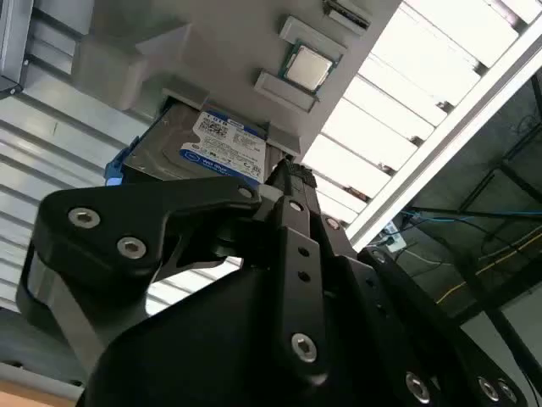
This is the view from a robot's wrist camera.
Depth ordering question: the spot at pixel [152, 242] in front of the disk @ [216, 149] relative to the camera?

yes

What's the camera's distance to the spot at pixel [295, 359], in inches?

2.4 inches

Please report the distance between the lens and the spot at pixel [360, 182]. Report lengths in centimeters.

36.2 centimeters

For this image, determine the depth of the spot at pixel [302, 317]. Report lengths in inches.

2.8 inches

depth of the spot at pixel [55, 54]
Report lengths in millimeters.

297 millimeters

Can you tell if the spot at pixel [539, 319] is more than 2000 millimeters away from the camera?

no

